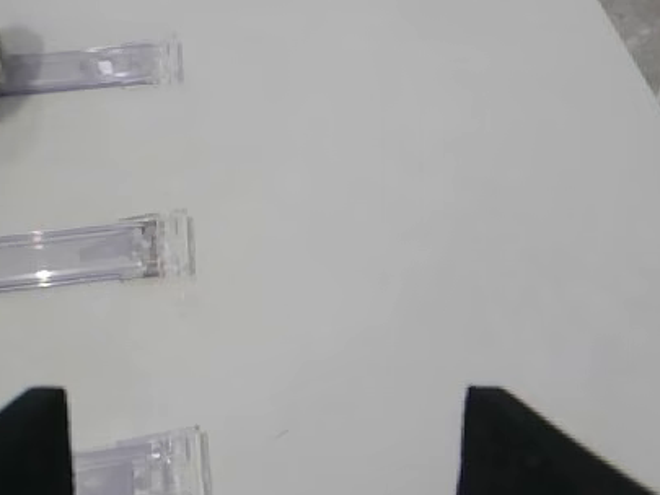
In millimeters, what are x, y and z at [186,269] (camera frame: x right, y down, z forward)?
(-72, 11, 395)

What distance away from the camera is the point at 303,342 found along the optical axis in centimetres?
37.0

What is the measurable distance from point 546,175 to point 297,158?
0.444ft

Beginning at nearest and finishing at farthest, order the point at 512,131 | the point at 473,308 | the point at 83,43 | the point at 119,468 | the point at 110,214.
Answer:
the point at 119,468
the point at 473,308
the point at 110,214
the point at 512,131
the point at 83,43

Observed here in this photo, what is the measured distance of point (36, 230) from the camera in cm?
40.8

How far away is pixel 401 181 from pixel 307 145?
0.058 meters

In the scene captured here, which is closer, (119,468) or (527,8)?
(119,468)

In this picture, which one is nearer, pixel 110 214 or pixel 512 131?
pixel 110 214

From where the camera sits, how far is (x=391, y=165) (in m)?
0.445

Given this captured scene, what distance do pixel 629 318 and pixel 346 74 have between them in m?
0.219

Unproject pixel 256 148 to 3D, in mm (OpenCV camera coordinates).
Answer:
(-42, -56, 450)

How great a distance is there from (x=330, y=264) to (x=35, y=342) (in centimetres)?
14.8

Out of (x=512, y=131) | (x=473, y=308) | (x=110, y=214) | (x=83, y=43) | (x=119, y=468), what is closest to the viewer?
(x=119, y=468)

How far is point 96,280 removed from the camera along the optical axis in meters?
0.388

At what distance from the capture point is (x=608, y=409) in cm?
35.4

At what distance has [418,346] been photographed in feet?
1.218

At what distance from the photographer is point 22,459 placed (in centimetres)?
9.5

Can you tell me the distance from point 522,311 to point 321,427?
0.114 metres

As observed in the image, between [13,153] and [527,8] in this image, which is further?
[527,8]

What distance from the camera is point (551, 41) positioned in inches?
20.42

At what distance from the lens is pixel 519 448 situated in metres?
0.099

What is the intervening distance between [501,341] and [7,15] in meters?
0.383

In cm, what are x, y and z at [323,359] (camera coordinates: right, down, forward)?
(-0.3, 5.1, 36.5)
